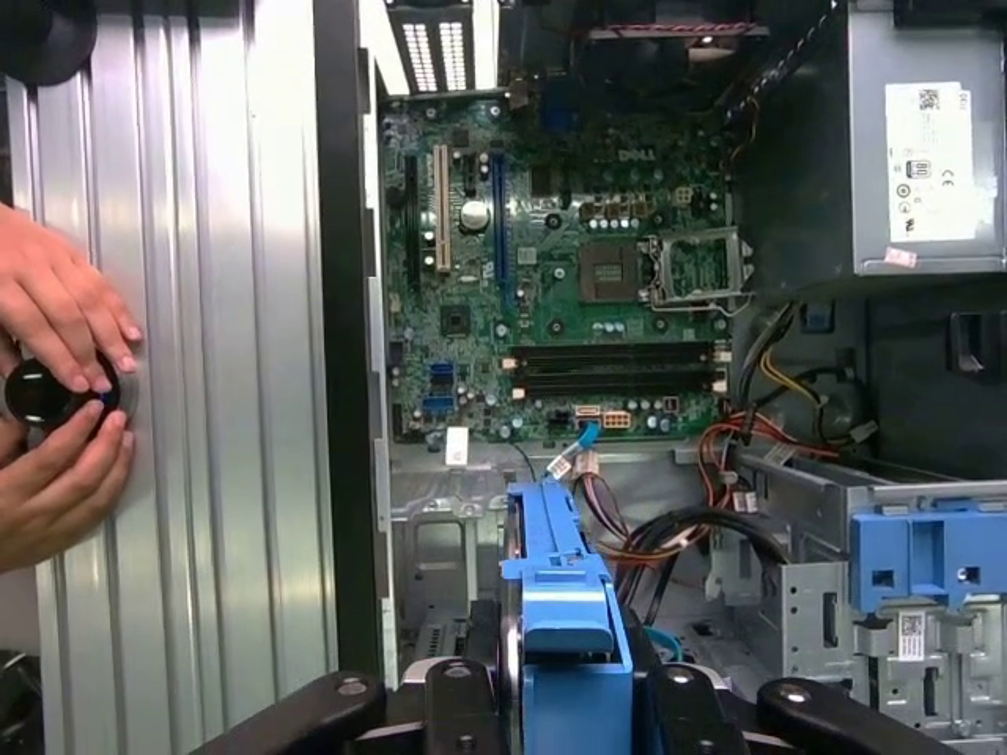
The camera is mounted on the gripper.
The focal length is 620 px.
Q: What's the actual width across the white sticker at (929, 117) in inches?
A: 1.7in
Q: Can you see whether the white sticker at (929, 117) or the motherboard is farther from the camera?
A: The motherboard
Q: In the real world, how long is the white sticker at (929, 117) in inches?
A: 3.0in
